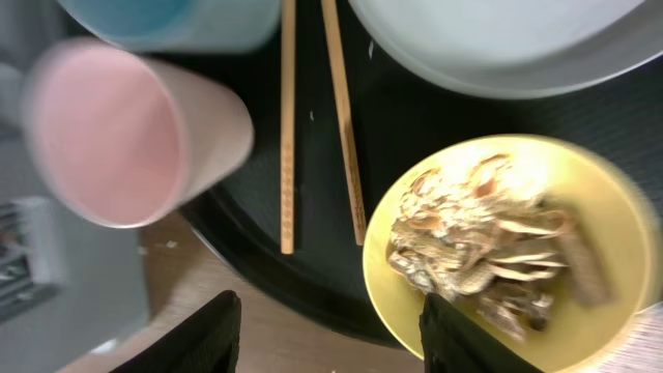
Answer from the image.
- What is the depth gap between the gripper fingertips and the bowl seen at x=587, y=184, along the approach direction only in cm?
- 6.1 centimeters.
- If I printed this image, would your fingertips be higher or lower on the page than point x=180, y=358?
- Higher.
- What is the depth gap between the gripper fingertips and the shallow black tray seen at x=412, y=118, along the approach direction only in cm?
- 11.4 centimeters.
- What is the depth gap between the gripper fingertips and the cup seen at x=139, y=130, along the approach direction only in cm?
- 9.2 centimeters.
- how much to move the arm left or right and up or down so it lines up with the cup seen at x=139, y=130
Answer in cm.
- Left: 9.6 centimeters, then up: 2.7 centimeters.
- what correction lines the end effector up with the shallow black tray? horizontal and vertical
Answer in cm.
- Right: 4.6 centimeters, then up: 2.7 centimeters.
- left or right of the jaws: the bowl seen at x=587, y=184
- Right.
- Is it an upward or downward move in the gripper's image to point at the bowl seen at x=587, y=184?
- Up.
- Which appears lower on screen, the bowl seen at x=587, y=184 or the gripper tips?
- The gripper tips.
